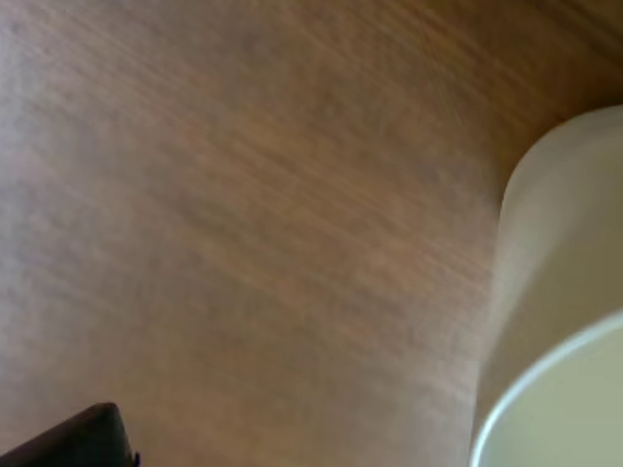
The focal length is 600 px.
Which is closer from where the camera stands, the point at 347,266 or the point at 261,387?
the point at 347,266

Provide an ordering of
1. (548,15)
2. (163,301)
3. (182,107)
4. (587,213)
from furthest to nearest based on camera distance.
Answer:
(163,301) > (182,107) > (548,15) > (587,213)

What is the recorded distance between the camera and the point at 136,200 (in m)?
0.176

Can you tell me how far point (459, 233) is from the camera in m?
0.159

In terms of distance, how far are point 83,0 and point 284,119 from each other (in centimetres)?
5.3

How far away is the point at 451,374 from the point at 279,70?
107mm

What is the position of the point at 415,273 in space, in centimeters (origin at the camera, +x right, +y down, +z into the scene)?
(3.0, 1.2, 16.9)

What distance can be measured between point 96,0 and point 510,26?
9.7 centimetres

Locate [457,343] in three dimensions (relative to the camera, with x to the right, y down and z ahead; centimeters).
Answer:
(4.5, 3.4, 17.9)

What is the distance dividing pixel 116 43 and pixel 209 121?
1.10 inches

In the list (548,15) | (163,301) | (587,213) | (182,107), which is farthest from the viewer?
(163,301)

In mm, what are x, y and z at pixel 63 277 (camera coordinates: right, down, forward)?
(-74, 13, 197)

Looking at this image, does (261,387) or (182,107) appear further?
(261,387)

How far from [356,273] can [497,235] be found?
46 mm

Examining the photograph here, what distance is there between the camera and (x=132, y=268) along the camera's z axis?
189mm

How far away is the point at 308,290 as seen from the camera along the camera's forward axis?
180 millimetres

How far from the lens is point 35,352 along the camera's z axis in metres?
0.217

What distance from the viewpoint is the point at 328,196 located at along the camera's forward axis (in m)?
0.162

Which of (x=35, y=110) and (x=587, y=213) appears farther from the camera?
(x=35, y=110)

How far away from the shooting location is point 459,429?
0.649 feet

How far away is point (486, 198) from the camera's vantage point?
152 millimetres

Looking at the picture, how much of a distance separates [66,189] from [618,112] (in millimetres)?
148

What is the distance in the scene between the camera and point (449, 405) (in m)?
0.193
